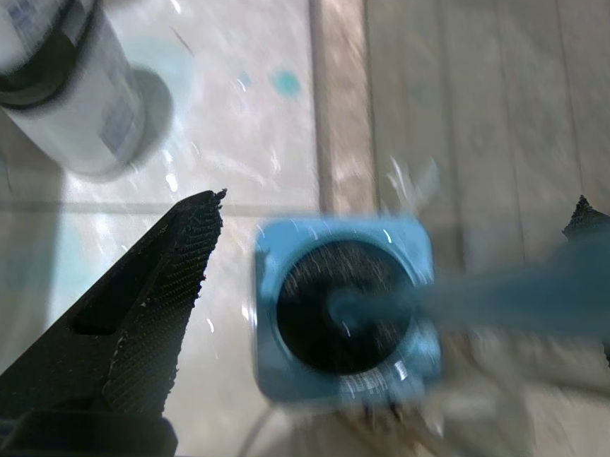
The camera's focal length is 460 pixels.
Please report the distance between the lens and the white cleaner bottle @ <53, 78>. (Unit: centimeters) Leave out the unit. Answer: 28.1
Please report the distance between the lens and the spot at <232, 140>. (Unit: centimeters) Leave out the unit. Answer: 44.4
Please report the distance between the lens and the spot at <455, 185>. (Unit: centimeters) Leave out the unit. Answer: 45.6
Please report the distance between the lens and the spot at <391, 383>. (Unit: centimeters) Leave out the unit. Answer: 24.2
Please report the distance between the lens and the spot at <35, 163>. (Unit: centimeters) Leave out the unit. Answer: 42.5
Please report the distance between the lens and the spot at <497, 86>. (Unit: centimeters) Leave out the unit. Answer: 48.7
